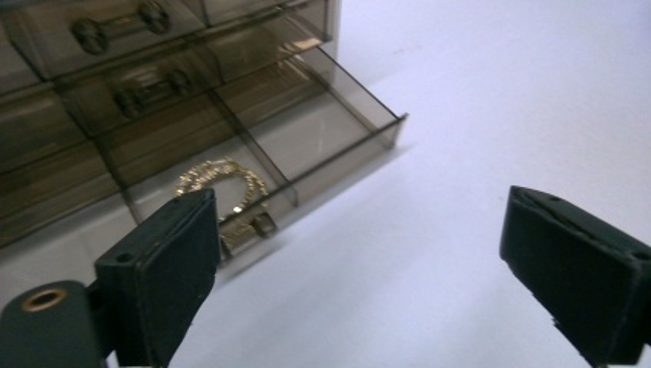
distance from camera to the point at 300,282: 0.17 m.
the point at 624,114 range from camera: 0.25 m.
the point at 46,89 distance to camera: 0.13 m.
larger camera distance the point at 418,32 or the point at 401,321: The point at 418,32.
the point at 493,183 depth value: 0.21 m.
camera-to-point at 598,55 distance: 0.29 m.
